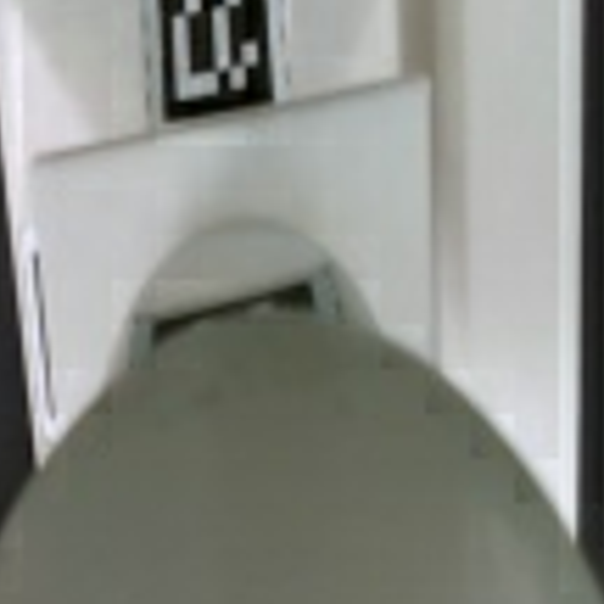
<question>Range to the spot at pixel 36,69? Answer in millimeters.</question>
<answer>161 mm.</answer>
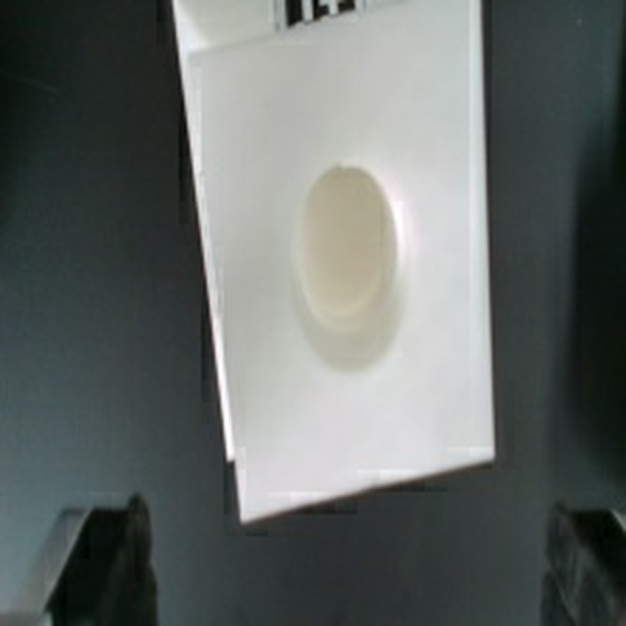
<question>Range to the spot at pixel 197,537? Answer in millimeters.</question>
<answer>168 mm.</answer>
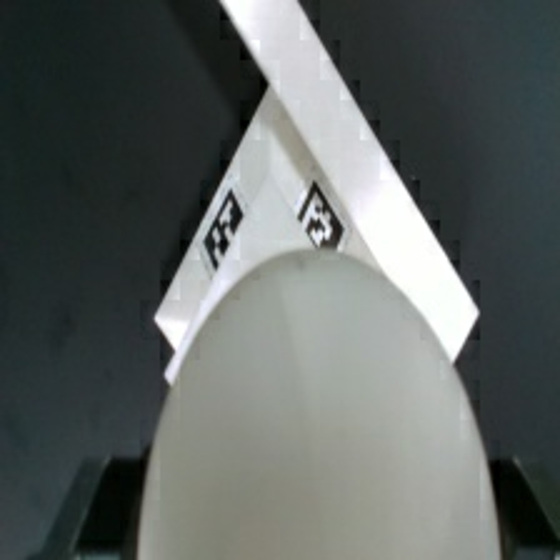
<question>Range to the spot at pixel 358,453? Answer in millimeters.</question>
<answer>67 mm.</answer>
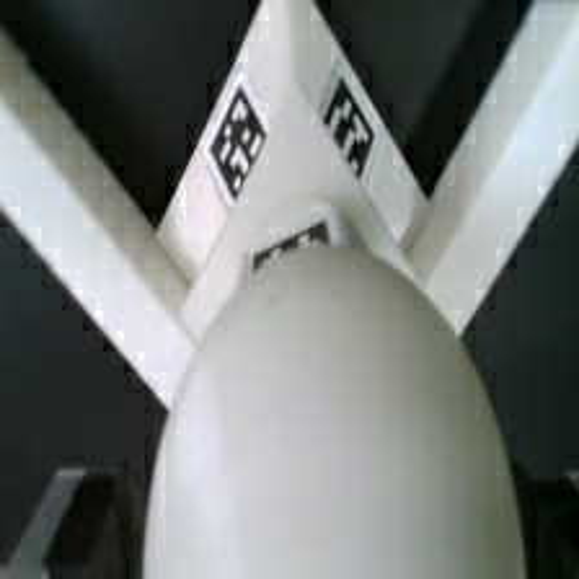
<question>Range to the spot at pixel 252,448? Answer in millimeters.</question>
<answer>58 mm.</answer>
